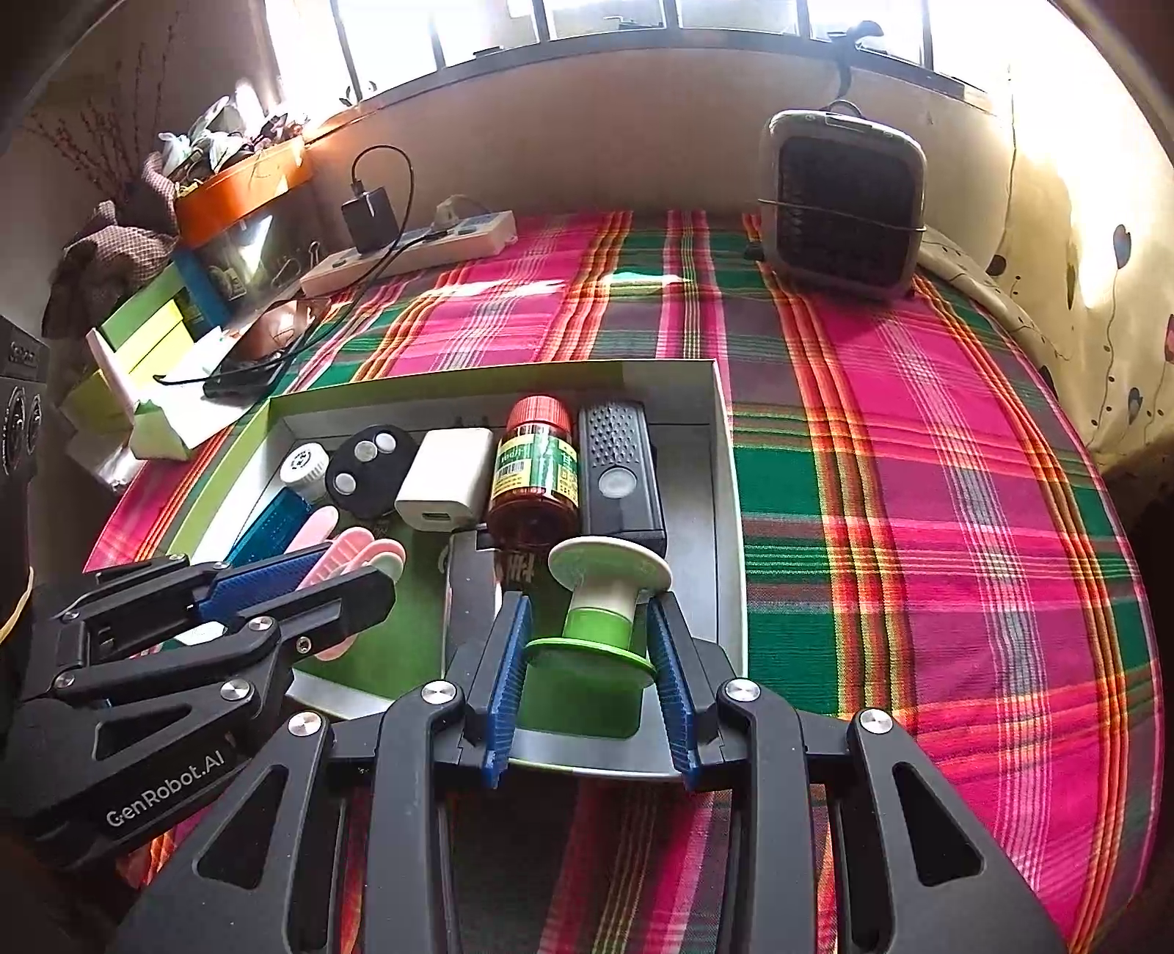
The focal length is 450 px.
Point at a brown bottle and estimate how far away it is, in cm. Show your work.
Location: (532, 514)
Edges: (494, 474), (577, 474)
Apparent span = 577 - 494 = 83 px
Actual span: about 2.8 cm
Distance = focal length * actual span / apparent span = 450 * 2.8 / 83 = 15.2 cm
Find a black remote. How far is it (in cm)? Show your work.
Location: (617, 472)
Edges: (579, 488), (654, 476)
Apparent span = sqrt((654 - 579)^2 + (488 - 476)^2) = 76 px
Actual span: about 2.5 cm
Distance = focal length * actual span / apparent span = 450 * 2.5 / 76 = 14.8 cm
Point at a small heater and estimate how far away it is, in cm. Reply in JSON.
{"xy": [841, 197], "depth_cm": 20.7}
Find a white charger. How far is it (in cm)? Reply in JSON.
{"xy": [446, 485], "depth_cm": 16.2}
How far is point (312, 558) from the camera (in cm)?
13.3
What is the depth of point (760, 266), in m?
0.298
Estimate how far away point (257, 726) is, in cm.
6.6
